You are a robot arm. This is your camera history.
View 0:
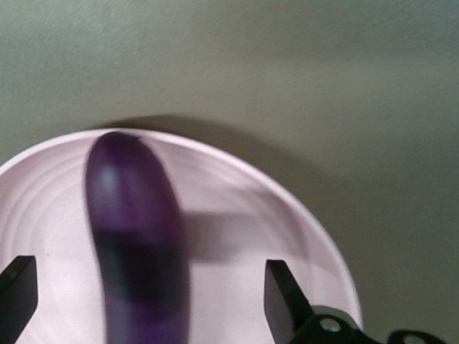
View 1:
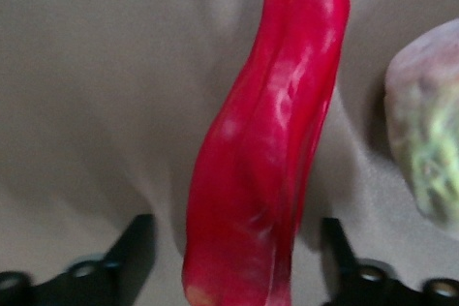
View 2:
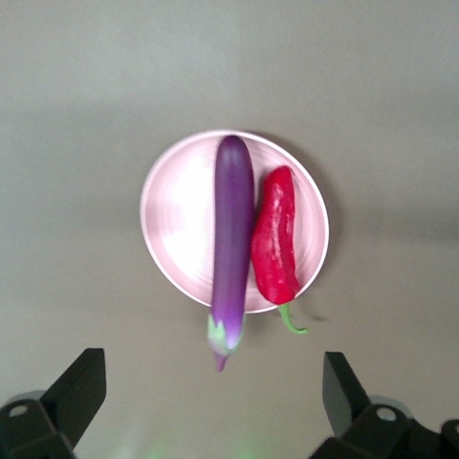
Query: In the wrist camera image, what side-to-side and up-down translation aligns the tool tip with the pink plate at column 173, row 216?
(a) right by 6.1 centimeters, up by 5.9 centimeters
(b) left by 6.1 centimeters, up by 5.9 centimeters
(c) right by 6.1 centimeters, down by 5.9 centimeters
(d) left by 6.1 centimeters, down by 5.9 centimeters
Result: (b) left by 6.1 centimeters, up by 5.9 centimeters
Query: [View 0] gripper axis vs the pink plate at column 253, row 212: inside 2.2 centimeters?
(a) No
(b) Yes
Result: (a) No
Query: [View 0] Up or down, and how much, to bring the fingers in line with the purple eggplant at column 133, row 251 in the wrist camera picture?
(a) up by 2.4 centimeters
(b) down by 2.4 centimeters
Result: (a) up by 2.4 centimeters
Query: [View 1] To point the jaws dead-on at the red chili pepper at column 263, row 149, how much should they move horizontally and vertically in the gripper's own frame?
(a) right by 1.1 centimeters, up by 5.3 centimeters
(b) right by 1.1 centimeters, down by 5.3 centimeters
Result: (a) right by 1.1 centimeters, up by 5.3 centimeters
